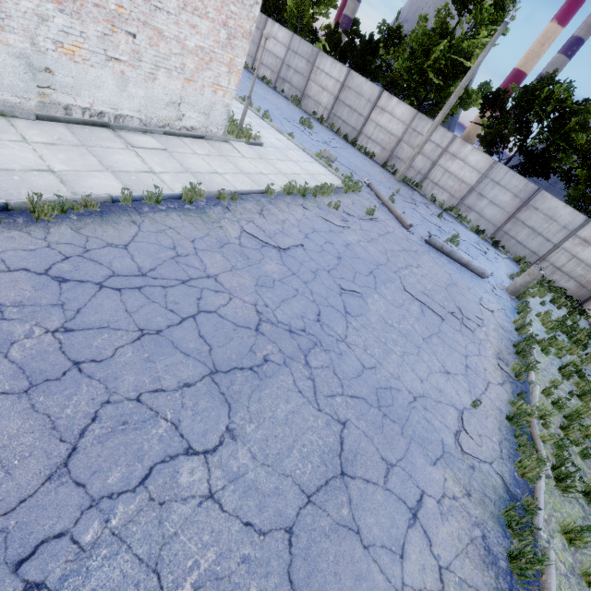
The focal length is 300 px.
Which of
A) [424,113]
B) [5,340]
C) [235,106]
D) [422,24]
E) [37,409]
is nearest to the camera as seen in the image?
[37,409]

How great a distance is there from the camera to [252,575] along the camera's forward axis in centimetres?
278

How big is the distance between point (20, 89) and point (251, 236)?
18.0 ft

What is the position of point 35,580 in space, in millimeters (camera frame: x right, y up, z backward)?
(-1959, -2147, -2227)

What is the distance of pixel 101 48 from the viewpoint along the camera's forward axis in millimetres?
6520

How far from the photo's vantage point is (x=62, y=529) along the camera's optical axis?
8.08 feet

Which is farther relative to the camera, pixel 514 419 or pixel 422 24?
pixel 422 24

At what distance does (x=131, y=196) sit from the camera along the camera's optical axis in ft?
18.9

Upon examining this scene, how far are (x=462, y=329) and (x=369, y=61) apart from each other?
24.1 m

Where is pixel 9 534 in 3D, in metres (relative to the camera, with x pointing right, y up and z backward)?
(-2.25, -1.88, -2.32)

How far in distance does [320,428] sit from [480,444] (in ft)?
10.9

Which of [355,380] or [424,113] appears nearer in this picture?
[355,380]

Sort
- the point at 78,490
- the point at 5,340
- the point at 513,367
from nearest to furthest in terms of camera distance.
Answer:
the point at 78,490 < the point at 5,340 < the point at 513,367

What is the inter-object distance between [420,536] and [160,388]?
12.4 feet

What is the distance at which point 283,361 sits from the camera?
4.74 m

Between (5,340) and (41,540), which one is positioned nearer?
(41,540)

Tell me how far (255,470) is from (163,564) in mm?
1137

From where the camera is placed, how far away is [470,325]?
8727 mm

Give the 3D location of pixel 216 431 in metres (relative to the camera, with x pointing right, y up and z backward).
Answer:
(-0.95, -1.63, -3.54)

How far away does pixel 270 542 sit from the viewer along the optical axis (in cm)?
302

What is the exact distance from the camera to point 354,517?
3549mm

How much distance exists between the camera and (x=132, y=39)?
6805mm

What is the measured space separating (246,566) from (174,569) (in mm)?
659
